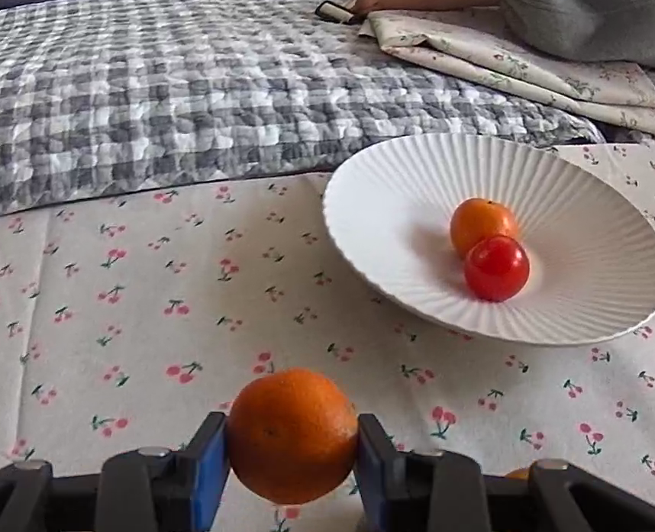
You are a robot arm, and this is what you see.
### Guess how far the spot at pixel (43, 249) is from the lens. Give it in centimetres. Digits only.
34.7

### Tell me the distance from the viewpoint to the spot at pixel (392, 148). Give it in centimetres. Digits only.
38.8

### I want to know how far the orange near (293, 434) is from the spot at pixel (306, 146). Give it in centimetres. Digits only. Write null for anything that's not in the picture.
31.6

